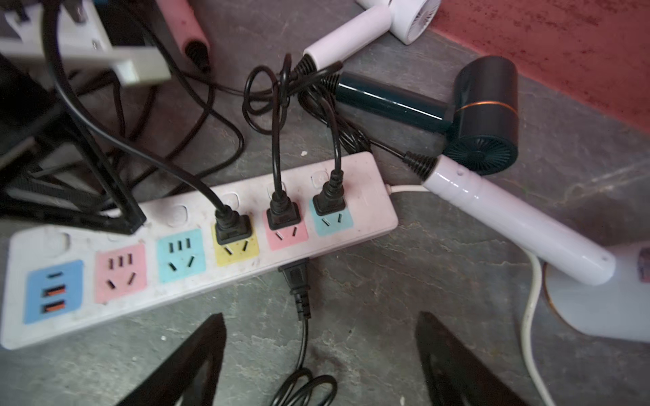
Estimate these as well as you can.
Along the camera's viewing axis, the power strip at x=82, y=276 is 16.7cm out.
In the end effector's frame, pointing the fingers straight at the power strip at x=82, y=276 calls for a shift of 17.6cm to the left and 3.4cm down.
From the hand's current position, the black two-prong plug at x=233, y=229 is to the left.
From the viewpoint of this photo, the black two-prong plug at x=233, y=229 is 16.9cm away.
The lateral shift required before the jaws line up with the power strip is 17.6cm to the left.
